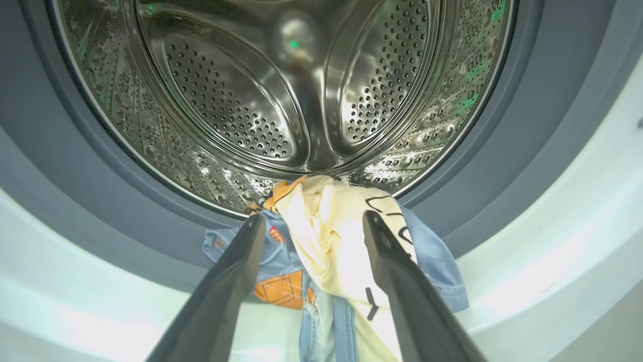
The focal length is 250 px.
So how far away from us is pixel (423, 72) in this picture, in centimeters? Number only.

39.1

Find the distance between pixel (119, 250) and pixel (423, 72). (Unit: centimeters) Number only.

42.8

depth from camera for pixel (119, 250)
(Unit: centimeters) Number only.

14.0

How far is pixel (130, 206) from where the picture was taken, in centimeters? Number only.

16.5

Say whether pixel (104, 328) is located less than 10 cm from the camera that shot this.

Nope.

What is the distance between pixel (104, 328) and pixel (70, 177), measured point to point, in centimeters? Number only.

10.1

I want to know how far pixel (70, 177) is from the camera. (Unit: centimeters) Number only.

13.0

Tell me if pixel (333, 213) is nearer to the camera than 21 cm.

Yep.

